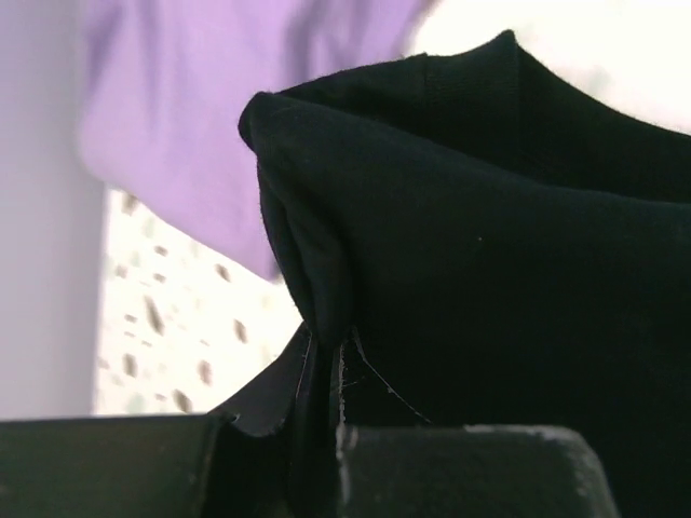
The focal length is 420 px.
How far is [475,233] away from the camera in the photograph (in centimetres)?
13.2

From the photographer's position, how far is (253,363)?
0.252 m

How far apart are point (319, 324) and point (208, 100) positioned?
0.546 feet

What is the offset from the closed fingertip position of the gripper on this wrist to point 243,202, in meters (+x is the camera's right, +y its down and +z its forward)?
(-0.047, -0.055, 0.065)

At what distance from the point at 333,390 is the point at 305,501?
0.024 m

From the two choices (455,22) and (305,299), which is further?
(455,22)

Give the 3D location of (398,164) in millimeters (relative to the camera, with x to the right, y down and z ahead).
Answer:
(13, -28, 122)

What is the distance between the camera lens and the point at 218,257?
10.49 inches

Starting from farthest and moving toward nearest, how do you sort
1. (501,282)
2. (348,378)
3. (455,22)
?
1. (455,22)
2. (501,282)
3. (348,378)

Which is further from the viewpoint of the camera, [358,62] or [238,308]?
[238,308]

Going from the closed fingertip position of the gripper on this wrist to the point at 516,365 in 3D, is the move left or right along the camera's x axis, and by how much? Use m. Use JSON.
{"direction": "right", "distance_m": 0.067}

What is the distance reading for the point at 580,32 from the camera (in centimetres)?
14.1

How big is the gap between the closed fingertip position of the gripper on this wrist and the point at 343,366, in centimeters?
4.8

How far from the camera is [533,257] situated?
135mm

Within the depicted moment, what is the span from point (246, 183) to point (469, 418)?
14.9cm

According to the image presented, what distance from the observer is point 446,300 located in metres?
0.144

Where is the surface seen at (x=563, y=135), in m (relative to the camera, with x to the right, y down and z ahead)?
(0.071, -0.043, 0.141)

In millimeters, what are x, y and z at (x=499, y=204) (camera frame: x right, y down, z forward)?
(45, -18, 130)

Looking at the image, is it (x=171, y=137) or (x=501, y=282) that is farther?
(x=171, y=137)

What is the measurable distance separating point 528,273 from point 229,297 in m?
0.184

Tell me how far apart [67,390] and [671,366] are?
0.451m

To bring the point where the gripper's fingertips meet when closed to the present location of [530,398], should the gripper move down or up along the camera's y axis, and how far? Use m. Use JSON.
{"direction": "down", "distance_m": 0.025}

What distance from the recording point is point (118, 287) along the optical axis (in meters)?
0.352

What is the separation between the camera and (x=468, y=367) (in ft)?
0.506

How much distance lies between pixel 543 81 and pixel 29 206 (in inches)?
14.94

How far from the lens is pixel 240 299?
25.6 centimetres

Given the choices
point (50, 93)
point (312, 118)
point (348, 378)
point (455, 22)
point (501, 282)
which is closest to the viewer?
point (348, 378)
